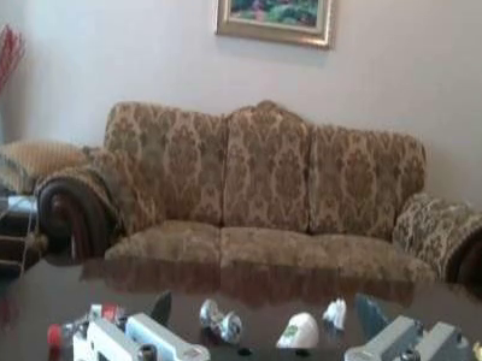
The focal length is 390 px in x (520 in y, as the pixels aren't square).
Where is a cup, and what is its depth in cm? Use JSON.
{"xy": [298, 331], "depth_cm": 90.3}
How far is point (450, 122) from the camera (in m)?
2.952
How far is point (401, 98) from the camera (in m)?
2.919
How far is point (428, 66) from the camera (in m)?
2.923
